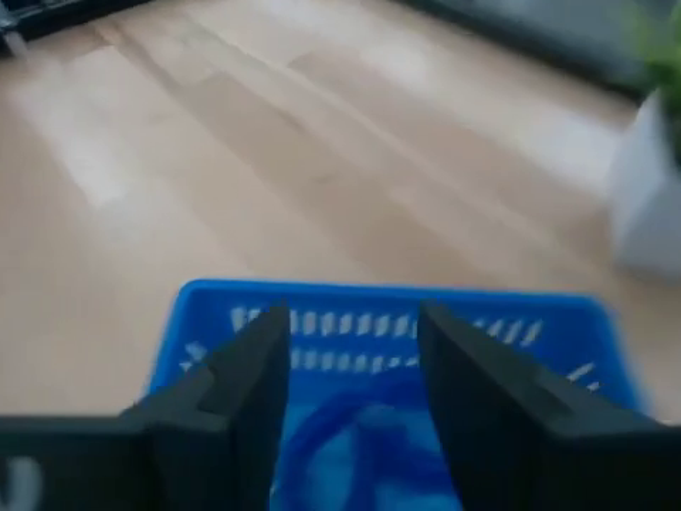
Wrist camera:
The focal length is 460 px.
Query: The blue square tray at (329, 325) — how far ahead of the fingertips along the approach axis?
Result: Ignoring sideways offset, the blue square tray at (329, 325) is ahead of the fingertips along the gripper's axis by 59 millimetres.
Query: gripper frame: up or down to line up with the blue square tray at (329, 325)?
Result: To aim directly at the blue square tray at (329, 325), the end effector must shift, in its own frame, down.
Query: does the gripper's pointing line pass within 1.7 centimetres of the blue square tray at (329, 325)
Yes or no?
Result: No
